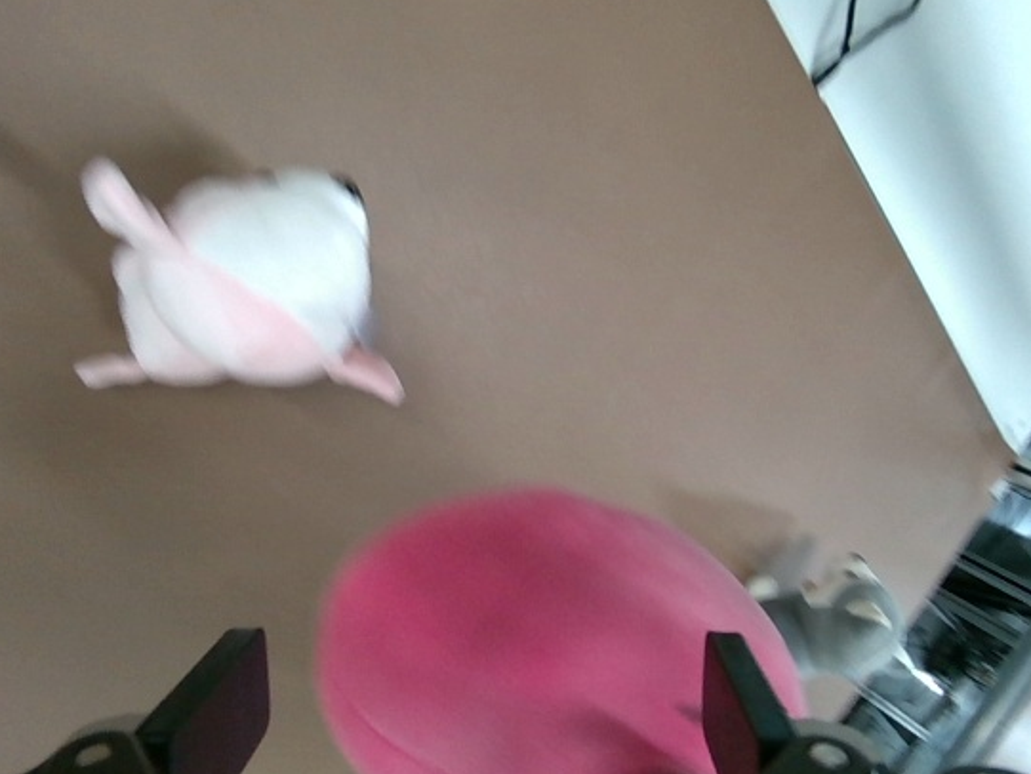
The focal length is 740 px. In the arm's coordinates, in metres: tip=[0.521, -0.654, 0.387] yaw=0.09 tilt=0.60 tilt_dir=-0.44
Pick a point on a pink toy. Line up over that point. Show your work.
Pink toy: pixel (511, 643)
Where the gripper would land: (256, 369)
Error right in the image ~ 0.019 m
Error up in the image ~ -0.016 m
Image right, in the arm's axes = (cos(yaw), sin(yaw)) = (cos(0.09), sin(0.09)) = (0.996, 0.090)
Image up, in the arm's axes = (-sin(yaw), cos(yaw)) = (-0.090, 0.996)
Move = error right * image right + error up * image up = 0.019 * (0.996, 0.090) + (-0.016) * (-0.090, 0.996) = (0.020, -0.014) m
New position = tip + move = (0.521, -0.654) + (0.020, -0.014) = (0.541, -0.668) m
Distance to move = sqrt(0.020**2 + (-0.014)**2) = 0.024 m
Lined up already (within 0.02 m)? 0.024 >= 0.02, so no
